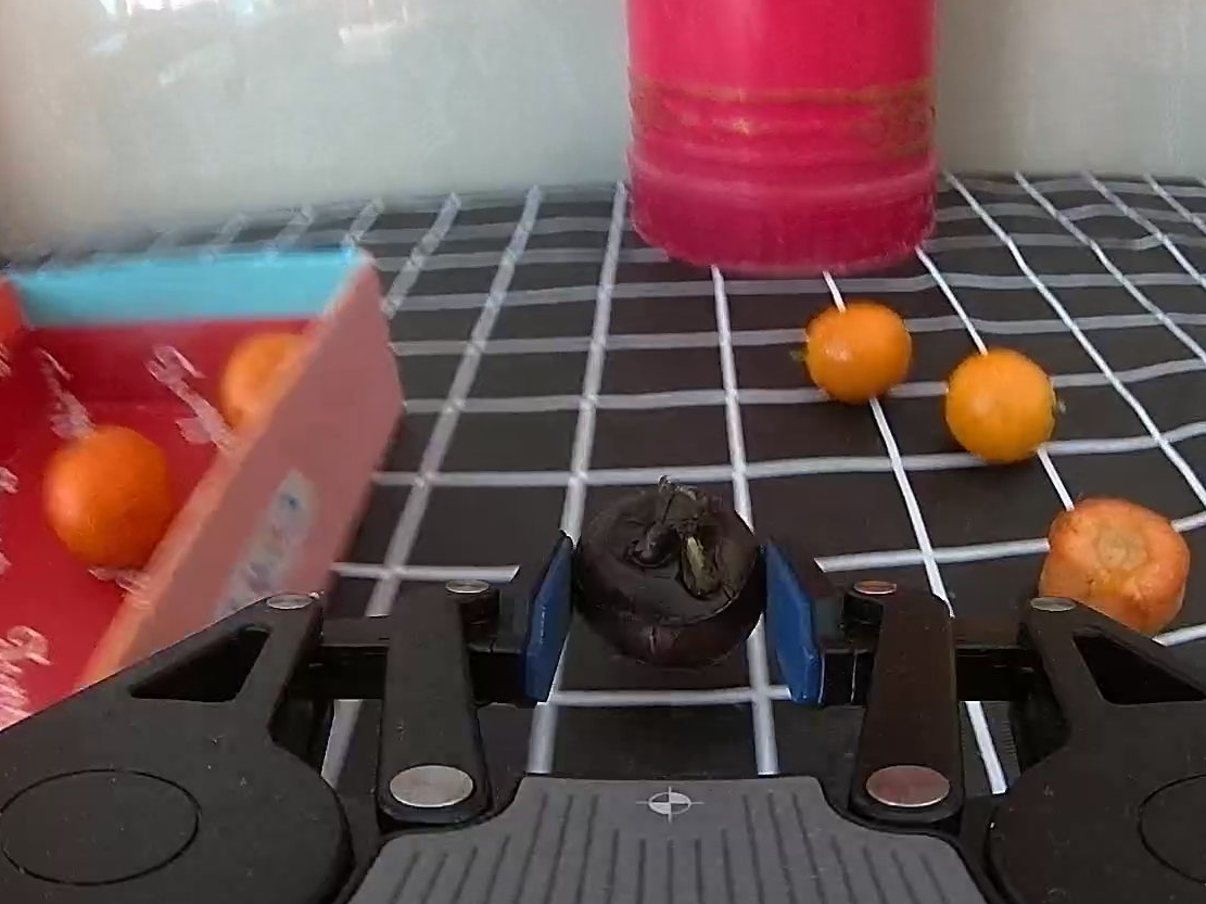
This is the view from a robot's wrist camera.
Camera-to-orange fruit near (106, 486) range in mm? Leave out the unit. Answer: 177
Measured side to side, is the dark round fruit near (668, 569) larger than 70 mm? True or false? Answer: false
